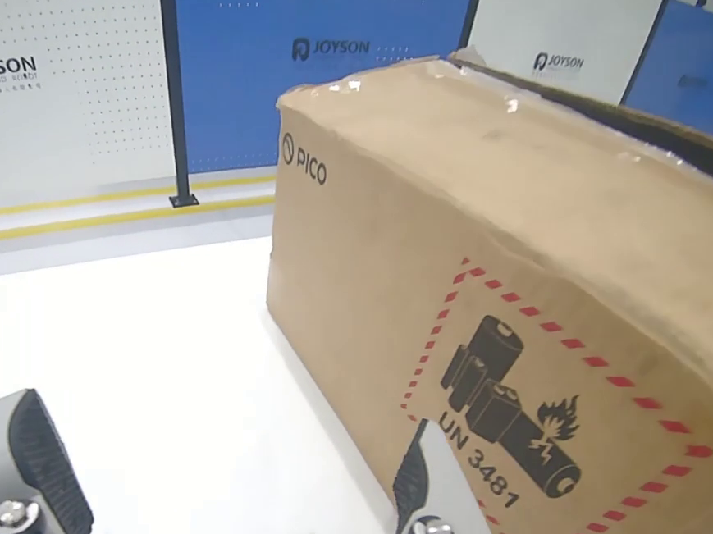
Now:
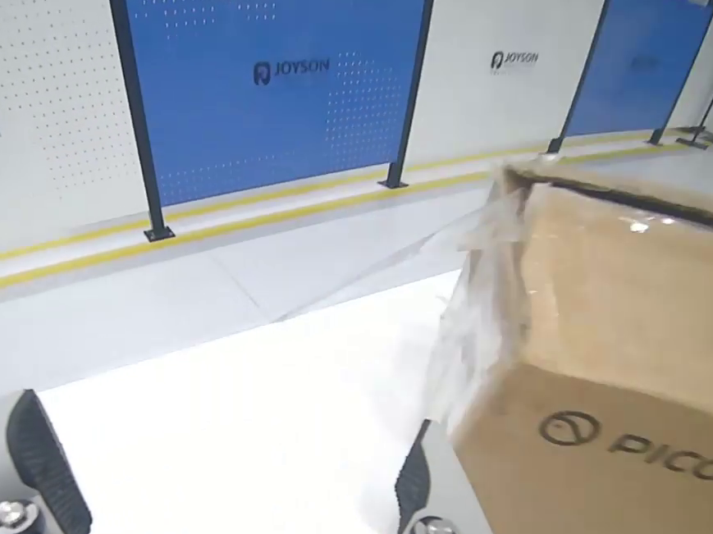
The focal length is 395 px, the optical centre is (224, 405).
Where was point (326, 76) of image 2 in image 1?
[365, 59]
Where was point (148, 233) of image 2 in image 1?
[173, 199]
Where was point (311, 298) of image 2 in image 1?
hidden
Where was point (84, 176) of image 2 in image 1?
[117, 135]
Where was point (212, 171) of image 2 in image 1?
[243, 143]
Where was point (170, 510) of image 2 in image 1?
[125, 354]
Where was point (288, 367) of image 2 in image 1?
[254, 269]
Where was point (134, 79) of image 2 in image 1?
[174, 43]
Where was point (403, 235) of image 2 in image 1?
hidden
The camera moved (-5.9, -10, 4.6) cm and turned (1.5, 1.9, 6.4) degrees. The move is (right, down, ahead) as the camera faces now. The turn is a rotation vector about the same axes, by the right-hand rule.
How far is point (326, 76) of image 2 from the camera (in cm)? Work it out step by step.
Match in image 1: (365, 59)
Lens distortion: too large to triangulate
Depth by eye ≈ 181.9 cm
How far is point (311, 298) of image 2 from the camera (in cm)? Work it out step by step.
Match in image 1: hidden, so can't triangulate
Depth by eye ≈ 156.4 cm
